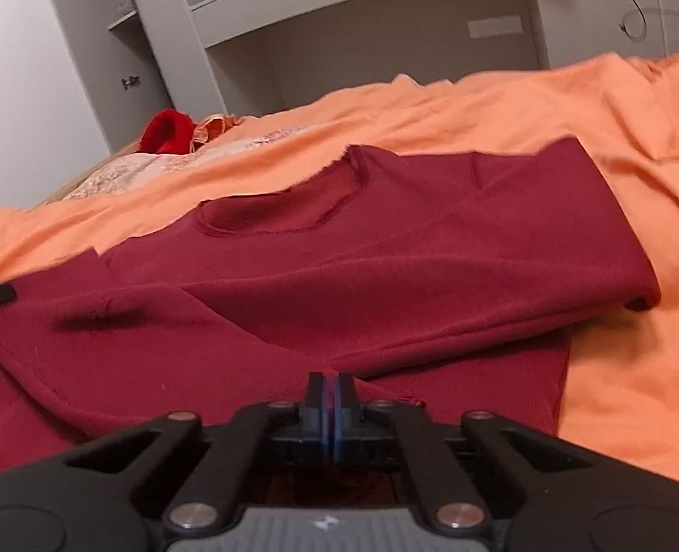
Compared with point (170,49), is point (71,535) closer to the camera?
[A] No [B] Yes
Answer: [B] Yes
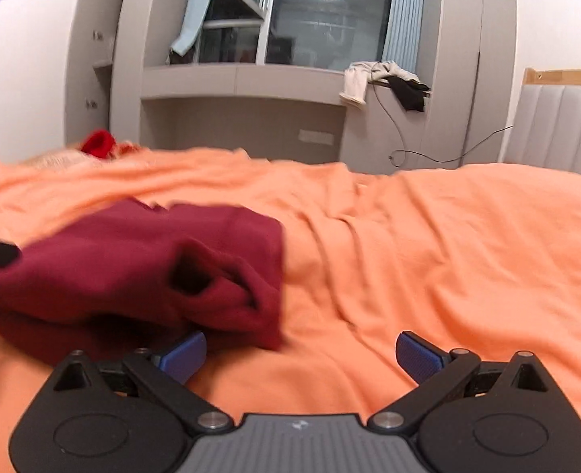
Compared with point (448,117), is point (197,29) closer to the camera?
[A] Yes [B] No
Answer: [B] No
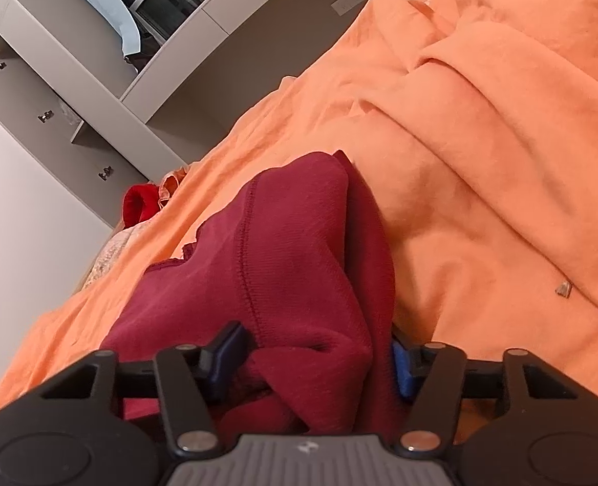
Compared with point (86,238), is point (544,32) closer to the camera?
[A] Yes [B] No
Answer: [A] Yes
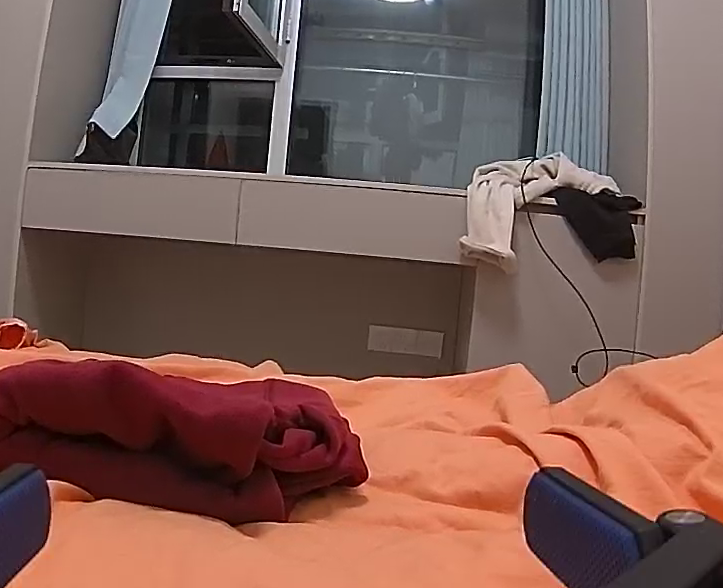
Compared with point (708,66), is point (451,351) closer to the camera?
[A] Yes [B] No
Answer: [B] No
